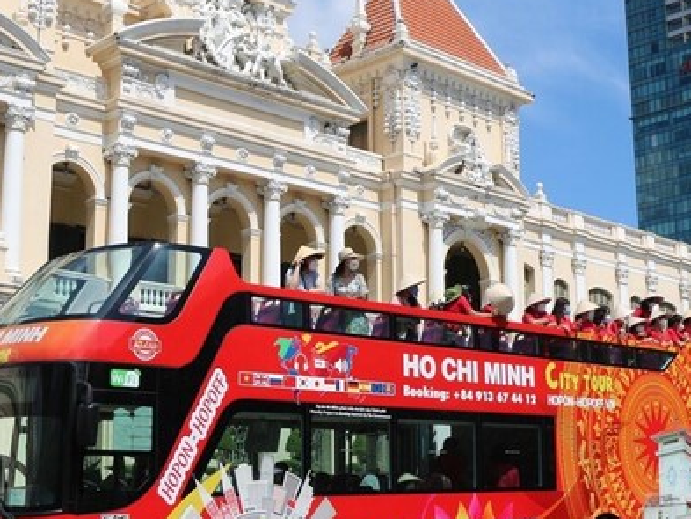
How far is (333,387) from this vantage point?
500 inches

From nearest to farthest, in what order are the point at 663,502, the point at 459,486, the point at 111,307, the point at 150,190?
the point at 111,307 < the point at 459,486 < the point at 663,502 < the point at 150,190

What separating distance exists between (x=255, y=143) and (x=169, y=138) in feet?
9.10

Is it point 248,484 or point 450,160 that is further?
point 450,160

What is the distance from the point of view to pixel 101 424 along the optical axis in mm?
10830

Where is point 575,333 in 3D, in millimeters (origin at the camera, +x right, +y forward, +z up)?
(3344, 16063, -1072)

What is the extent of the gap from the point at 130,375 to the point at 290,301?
2.29 meters

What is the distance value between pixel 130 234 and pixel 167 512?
933 inches

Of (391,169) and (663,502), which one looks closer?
(663,502)

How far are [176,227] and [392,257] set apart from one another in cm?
856

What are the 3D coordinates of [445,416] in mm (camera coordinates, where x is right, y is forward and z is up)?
(1253, 13846, -1954)

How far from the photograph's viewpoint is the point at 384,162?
38.3 m

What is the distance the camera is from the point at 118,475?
10.9 meters

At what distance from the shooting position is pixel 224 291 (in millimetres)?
12099

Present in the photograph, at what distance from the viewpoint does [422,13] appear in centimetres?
4183

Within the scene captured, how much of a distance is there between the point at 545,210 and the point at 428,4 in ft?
30.0

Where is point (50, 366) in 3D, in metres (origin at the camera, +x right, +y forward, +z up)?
(-2.84, 10.82, -1.04)

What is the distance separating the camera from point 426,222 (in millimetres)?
37669

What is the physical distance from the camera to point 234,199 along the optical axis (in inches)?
1288

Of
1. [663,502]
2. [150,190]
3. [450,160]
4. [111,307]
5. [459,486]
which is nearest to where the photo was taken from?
[111,307]

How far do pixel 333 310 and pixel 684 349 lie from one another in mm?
7506

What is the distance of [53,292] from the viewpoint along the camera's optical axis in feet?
38.4

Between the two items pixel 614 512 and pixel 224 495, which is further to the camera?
pixel 614 512
